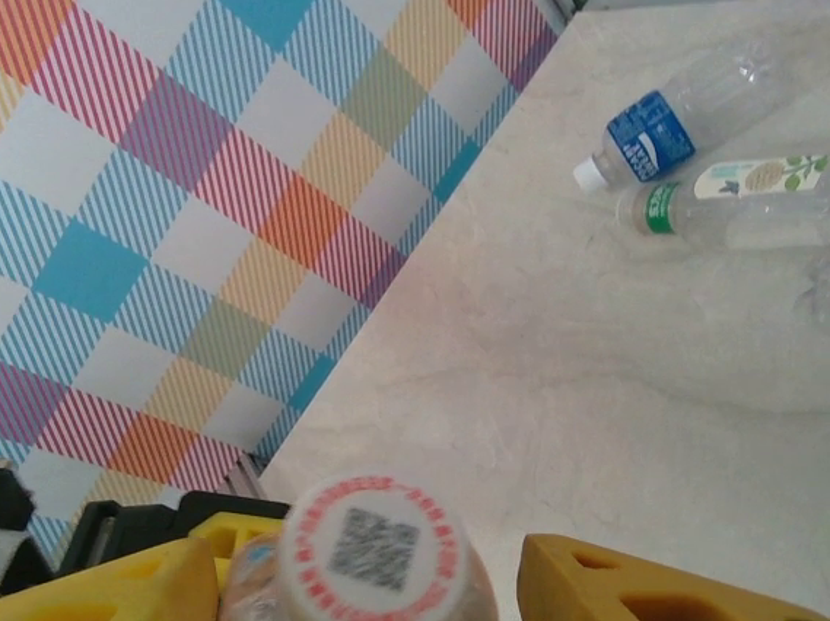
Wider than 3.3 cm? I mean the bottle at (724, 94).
Yep.
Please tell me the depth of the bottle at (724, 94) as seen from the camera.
44.7 cm from the camera.
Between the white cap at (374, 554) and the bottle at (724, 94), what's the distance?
The distance is about 52.1 cm.
